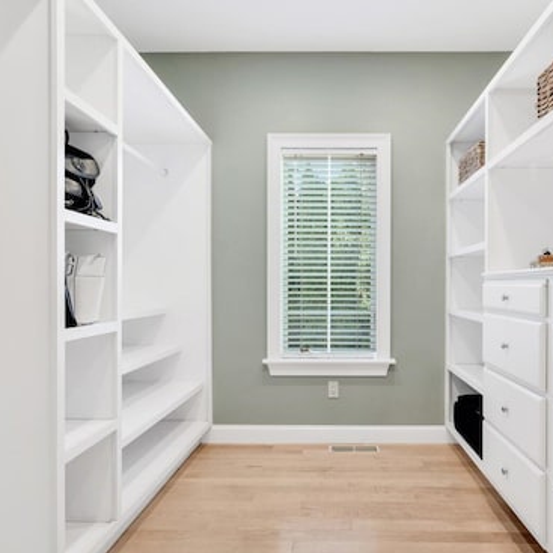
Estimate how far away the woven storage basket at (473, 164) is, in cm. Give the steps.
Edge pixels: (483, 140), (459, 183)
True span ≈ 28.6 cm
Span in pixels = sqrt((483 - 459)^2 + (183 - 140)^2) = 49 px
Focal length ≈ 540 px
Distance from the camera = focal length * true span / span in pixels = 540 * 28.6 / 49 = 315.2 cm
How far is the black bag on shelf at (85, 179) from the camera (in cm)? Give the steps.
Edge pixels: (68, 130), (79, 212)
True span ≈ 30.7 cm
Span in pixels = sqrt((79 - 68)^2 + (212 - 130)^2) = 83 px
Distance from the camera = focal length * true span / span in pixels = 540 * 30.7 / 83 = 199.7 cm
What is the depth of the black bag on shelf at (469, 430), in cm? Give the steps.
Edge pixels: (479, 394), (479, 458)
True span ≈ 36.8 cm
Span in pixels = 458 - 394 = 64 px
Distance from the camera = focal length * true span / span in pixels = 540 * 36.8 / 64 = 310.5 cm
